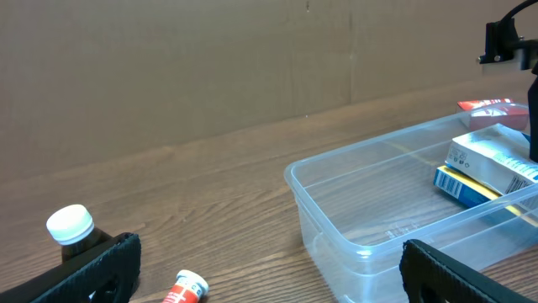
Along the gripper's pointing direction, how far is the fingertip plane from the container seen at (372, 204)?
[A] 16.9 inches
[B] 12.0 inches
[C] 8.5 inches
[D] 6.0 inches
[C] 8.5 inches
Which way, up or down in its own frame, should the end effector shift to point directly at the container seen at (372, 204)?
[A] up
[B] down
[B] down
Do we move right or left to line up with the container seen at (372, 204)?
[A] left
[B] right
[B] right
